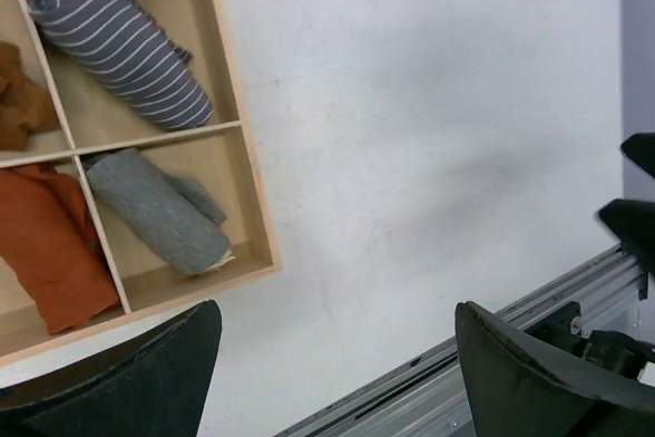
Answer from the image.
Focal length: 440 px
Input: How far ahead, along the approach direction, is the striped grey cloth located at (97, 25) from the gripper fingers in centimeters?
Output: approx. 16.8 cm
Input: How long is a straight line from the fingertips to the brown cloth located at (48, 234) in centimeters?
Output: approx. 21.2 cm
